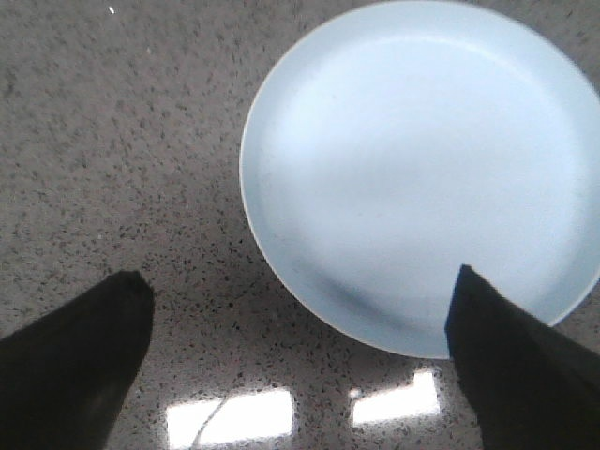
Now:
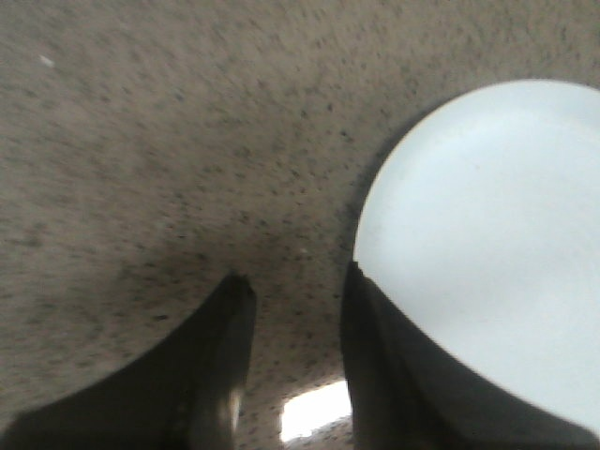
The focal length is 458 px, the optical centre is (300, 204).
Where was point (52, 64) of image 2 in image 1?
out of view
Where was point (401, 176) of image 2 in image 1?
moved
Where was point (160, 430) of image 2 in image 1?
on the gripper
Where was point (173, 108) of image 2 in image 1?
out of view
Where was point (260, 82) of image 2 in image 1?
out of view
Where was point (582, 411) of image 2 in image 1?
out of view
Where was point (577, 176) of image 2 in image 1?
out of view
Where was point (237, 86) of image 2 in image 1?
out of view
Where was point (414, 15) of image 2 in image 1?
out of view
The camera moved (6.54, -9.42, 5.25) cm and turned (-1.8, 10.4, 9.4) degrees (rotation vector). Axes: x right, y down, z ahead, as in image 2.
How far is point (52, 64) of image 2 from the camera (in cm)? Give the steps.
Match in image 1: out of view, so can't triangulate
Depth ~ 21.2 cm
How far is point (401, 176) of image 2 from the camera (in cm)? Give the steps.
Match in image 1: it moved, so can't triangulate
Depth ~ 20.3 cm
